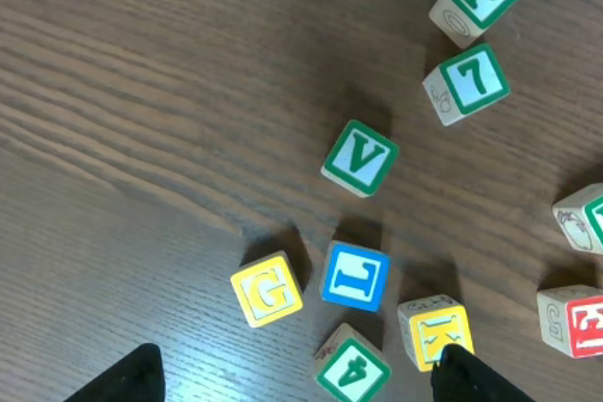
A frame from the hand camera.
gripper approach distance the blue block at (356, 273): 5.0 inches
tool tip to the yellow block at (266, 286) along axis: 4.9 inches
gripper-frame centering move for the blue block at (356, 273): right: 1.3 inches, down: 2.4 inches
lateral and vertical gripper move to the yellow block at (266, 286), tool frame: left: 0.6 inches, down: 2.7 inches
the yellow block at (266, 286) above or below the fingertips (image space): above
